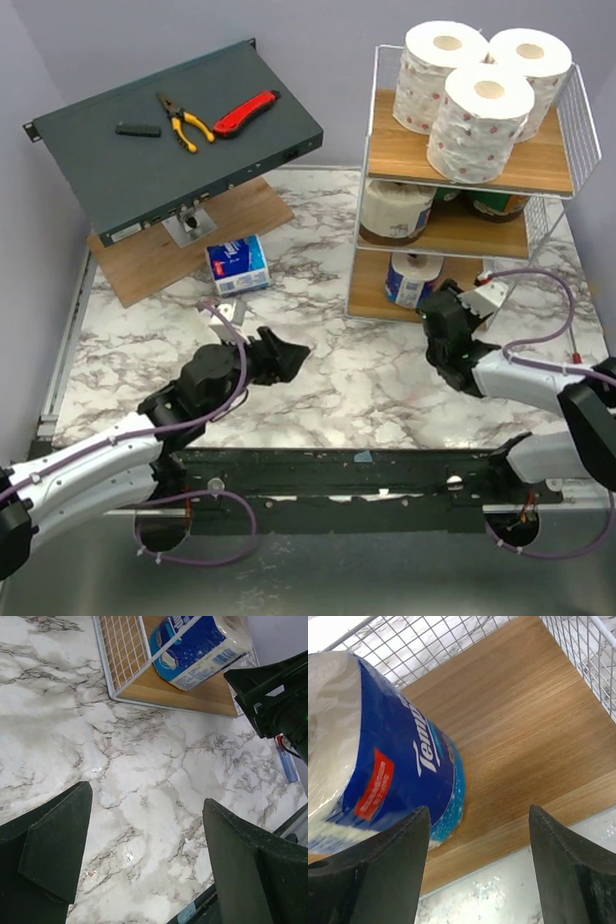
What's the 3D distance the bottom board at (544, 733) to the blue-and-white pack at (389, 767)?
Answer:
12.2 cm
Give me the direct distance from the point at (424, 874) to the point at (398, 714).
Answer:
12.5 cm
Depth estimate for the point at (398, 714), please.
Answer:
15.4 cm
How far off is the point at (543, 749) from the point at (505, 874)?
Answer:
9.7 cm
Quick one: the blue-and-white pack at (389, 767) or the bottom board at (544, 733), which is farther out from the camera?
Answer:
the bottom board
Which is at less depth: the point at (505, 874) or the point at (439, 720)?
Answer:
the point at (505, 874)
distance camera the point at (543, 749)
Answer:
20.3 cm
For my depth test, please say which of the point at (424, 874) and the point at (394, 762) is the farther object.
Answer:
the point at (424, 874)
